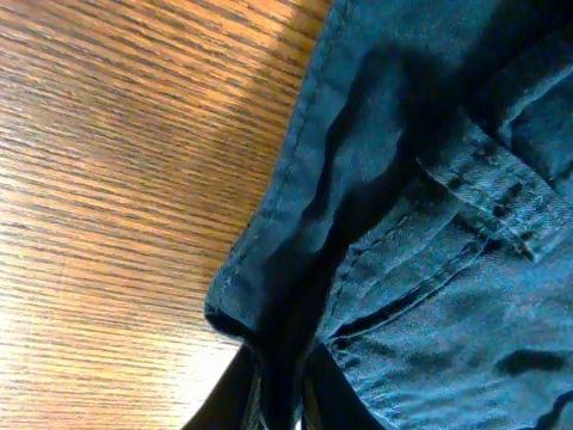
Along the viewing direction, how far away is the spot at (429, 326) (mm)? 101
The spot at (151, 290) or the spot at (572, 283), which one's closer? spot at (151, 290)
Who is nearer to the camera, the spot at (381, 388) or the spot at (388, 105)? spot at (388, 105)
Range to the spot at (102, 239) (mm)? 77
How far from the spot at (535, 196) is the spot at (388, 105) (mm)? 43
